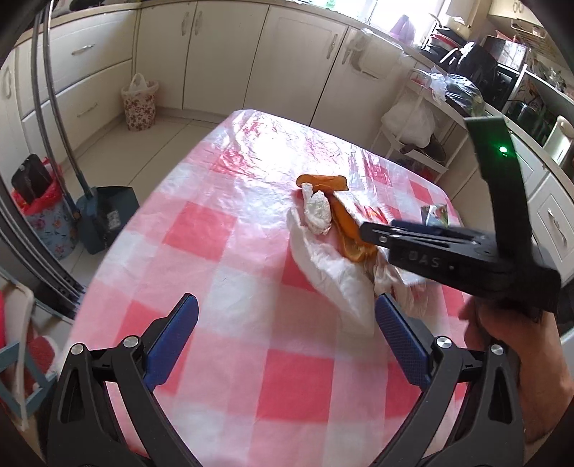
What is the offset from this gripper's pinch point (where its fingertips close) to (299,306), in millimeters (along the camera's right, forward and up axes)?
(12, 46, -27)

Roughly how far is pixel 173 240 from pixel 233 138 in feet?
0.640

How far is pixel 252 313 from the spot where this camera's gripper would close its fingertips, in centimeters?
4.9

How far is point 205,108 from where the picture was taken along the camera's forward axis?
1.054m

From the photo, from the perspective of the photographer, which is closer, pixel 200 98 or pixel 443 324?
pixel 443 324

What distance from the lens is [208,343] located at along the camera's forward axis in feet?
0.447

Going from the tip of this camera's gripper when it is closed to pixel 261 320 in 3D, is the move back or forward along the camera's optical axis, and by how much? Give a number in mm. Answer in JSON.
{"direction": "forward", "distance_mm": 29}

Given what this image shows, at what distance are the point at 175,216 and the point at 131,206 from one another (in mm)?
655

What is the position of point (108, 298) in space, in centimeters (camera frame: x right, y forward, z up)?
(-13.7, 12.5, -5.1)

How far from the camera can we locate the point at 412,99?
69.5cm

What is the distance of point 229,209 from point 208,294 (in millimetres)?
92

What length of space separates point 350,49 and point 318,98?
0.316 meters

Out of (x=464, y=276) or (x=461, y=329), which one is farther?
(x=461, y=329)

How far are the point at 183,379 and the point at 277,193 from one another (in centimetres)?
21.1

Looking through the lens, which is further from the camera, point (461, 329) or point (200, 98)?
point (200, 98)

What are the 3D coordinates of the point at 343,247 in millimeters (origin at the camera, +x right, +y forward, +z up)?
(60, 223, -15)

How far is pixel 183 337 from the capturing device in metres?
0.089

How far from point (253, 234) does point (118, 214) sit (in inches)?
27.60

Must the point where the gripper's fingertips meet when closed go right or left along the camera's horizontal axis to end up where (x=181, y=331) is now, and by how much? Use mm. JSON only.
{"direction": "left", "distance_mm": 48}

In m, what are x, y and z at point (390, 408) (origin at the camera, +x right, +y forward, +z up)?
(0.092, 0.131, -0.154)

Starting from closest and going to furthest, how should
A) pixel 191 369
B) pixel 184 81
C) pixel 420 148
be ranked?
pixel 191 369 → pixel 420 148 → pixel 184 81

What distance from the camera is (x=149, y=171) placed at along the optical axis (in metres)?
0.805

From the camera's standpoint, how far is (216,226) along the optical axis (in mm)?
202

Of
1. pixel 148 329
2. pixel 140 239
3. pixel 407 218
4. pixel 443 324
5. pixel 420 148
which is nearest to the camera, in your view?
pixel 148 329

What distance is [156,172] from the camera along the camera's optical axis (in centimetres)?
81.6

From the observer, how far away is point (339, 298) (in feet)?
0.583

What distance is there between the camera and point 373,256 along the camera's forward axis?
0.200m
